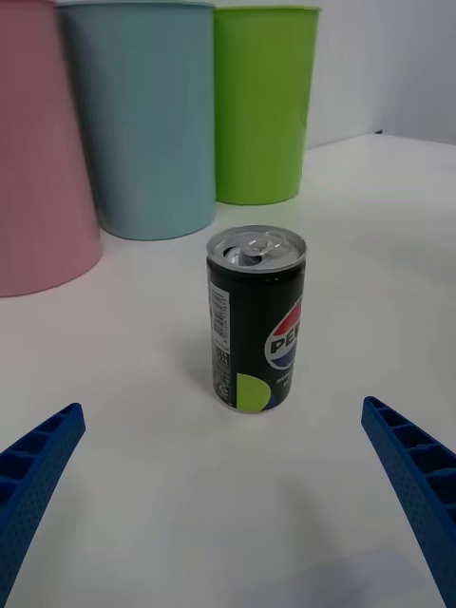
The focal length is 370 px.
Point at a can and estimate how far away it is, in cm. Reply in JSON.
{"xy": [256, 288], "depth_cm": 17.9}
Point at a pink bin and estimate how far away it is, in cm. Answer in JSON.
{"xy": [47, 222], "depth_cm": 33.1}
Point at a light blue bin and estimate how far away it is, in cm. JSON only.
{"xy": [144, 93], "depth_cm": 35.1}
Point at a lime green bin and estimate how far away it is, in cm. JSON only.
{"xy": [263, 70], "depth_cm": 43.0}
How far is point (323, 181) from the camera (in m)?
0.603
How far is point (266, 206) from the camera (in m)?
0.523
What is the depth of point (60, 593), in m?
0.156
